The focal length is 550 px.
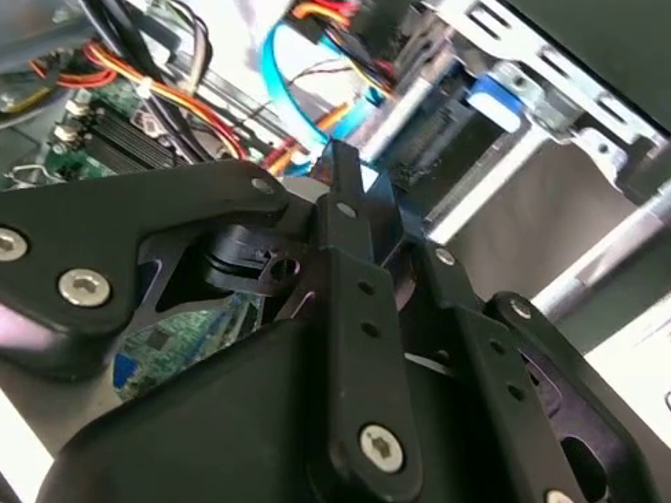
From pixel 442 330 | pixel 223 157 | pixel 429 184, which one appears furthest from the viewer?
pixel 223 157

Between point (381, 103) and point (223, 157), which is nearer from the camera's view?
point (381, 103)

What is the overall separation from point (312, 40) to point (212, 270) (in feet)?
0.34

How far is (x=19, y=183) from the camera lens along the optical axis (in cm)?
34.2

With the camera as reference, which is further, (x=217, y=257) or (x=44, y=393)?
(x=217, y=257)

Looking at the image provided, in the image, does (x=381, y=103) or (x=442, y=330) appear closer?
(x=442, y=330)

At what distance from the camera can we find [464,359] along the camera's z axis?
91 millimetres

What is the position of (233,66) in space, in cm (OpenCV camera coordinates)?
(-6.4, -11.5, 33.1)

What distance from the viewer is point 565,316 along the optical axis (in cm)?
19.0

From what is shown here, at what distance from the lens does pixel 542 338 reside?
0.11m

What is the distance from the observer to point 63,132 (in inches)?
12.83

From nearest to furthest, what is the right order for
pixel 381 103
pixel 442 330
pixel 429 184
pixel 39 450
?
pixel 39 450 → pixel 442 330 → pixel 429 184 → pixel 381 103

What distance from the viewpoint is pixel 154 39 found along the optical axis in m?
0.32

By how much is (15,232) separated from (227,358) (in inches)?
1.29

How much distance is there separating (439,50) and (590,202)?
95 millimetres

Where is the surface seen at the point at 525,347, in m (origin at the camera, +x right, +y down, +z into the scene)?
(0.037, 0.019, 0.109)

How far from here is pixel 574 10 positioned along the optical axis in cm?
14.0

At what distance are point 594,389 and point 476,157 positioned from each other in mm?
100

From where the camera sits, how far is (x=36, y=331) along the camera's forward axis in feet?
0.21

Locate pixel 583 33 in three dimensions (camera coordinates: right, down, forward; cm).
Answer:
(6.6, -5.8, 14.3)

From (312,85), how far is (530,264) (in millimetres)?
168

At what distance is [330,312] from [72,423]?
0.04 metres

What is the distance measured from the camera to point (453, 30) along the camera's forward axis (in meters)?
0.20
